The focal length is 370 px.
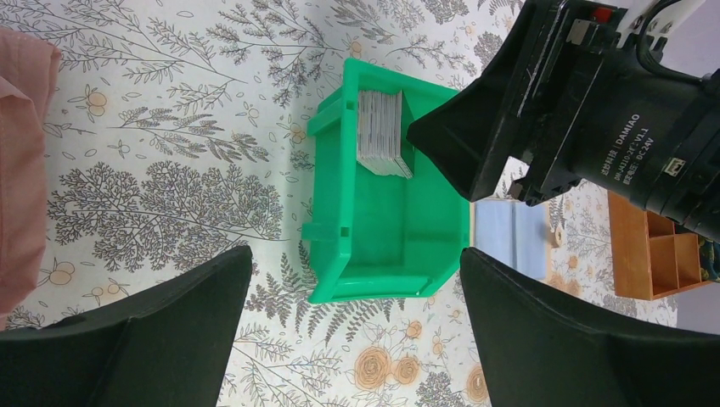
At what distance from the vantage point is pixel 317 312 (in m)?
0.32

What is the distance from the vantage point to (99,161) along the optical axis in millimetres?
245

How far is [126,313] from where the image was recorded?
0.259ft

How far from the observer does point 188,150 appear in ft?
0.89

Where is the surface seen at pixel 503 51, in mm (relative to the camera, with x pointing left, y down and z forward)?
(-68, -75, 174)

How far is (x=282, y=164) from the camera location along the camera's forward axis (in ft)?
1.01

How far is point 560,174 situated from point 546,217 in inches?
12.46

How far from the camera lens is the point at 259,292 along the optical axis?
0.963 ft

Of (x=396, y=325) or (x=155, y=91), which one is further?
(x=396, y=325)

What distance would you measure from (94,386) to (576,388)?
0.292 feet

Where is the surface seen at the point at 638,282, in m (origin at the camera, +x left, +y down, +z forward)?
(-0.405, 0.111, 0.531)

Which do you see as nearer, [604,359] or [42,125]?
[604,359]

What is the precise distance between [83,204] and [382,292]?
0.22m

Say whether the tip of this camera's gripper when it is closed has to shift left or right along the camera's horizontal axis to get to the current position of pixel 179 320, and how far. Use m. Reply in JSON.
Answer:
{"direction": "left", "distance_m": 0.044}

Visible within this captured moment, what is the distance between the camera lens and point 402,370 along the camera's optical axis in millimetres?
357

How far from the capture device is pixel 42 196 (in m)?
0.22

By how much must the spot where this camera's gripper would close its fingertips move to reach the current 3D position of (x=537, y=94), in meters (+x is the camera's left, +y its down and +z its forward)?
(-0.085, -0.072, 0.021)

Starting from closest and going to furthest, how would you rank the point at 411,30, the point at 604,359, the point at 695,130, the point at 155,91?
the point at 604,359 → the point at 695,130 → the point at 155,91 → the point at 411,30

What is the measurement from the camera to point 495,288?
11.3 cm

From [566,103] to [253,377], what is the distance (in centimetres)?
28.3

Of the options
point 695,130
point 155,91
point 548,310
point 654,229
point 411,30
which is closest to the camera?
point 548,310

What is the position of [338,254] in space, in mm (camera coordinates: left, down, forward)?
(16, 32, 245)

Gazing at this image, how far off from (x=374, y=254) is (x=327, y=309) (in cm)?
6.6

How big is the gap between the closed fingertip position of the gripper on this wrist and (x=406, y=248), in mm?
218

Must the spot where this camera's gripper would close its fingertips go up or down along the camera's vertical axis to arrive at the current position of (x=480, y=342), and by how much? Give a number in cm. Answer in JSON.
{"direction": "down", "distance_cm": 2.9}

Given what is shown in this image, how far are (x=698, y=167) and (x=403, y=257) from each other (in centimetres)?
24.6

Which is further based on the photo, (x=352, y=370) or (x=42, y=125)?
(x=352, y=370)
